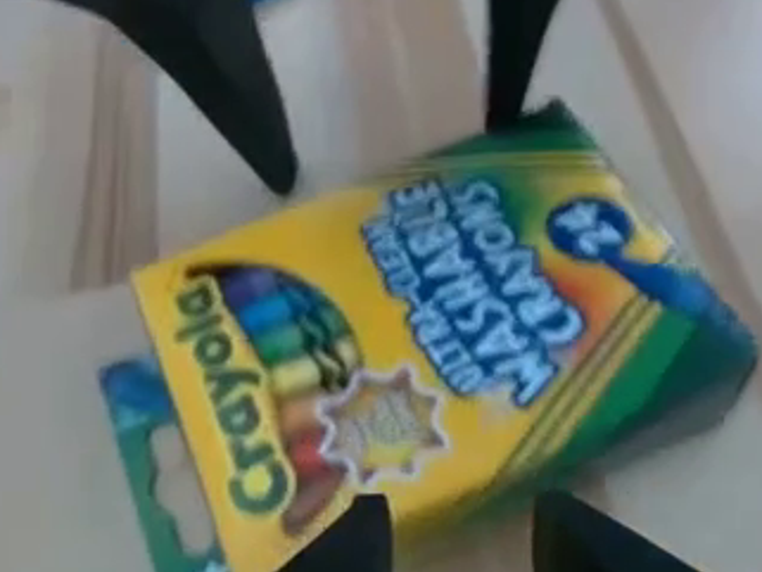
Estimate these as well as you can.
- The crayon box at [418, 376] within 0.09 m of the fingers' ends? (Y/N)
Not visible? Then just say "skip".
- Y
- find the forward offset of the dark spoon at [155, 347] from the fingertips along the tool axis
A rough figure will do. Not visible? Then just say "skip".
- skip
